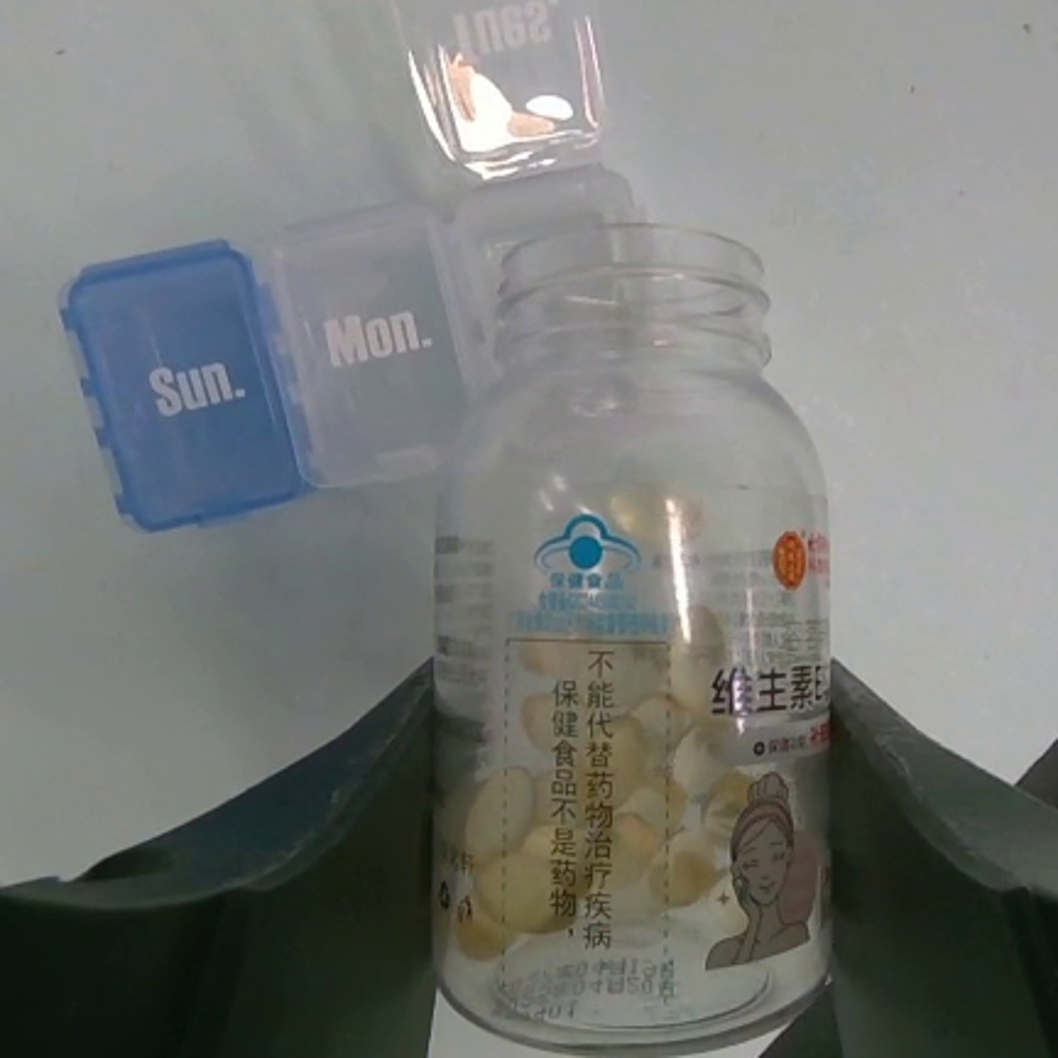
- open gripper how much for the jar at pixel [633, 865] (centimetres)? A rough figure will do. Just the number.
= 5
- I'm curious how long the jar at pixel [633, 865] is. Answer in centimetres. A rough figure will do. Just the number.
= 9
